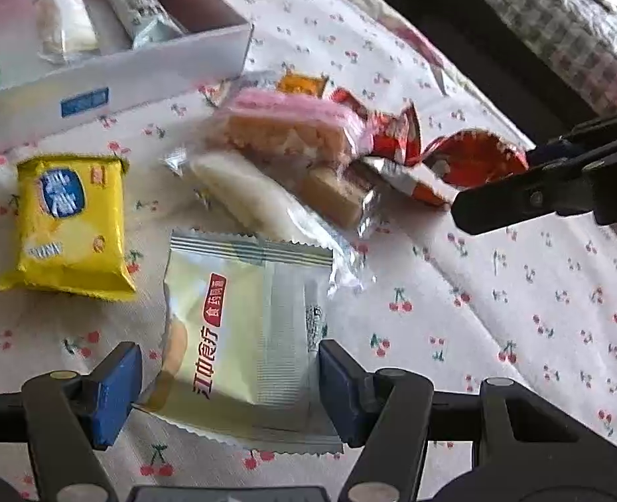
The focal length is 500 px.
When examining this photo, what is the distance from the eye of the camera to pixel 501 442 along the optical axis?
0.248 ft

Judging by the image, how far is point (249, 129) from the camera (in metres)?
0.282

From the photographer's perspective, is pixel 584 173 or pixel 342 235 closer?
pixel 584 173

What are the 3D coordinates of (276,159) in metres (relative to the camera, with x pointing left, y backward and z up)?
(0.018, -0.288, 0.054)

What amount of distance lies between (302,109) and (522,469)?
0.814ft

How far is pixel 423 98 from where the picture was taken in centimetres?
40.5

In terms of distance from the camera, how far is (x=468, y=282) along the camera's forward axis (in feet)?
0.978

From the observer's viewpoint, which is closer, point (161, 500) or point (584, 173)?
point (161, 500)

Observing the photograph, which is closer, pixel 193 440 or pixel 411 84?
pixel 193 440

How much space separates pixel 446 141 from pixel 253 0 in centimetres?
30.6

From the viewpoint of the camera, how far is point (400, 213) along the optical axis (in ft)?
1.026

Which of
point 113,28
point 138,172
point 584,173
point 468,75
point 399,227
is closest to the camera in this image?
point 584,173

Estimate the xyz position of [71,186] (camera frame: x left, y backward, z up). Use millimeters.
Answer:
(118, -226, 33)

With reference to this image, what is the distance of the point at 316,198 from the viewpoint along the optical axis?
28.6 centimetres

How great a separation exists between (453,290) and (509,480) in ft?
0.765

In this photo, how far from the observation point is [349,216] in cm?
28.0

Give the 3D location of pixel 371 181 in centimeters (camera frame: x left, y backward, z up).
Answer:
(-3.8, -29.2, 4.1)

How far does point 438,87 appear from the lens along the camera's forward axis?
42.4cm

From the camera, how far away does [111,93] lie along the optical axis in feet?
0.901

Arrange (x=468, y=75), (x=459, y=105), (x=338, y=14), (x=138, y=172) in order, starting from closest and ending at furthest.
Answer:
(x=138, y=172)
(x=459, y=105)
(x=338, y=14)
(x=468, y=75)

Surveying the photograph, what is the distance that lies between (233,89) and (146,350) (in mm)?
201

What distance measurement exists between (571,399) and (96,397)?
279 mm

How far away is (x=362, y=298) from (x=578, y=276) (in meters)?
0.192
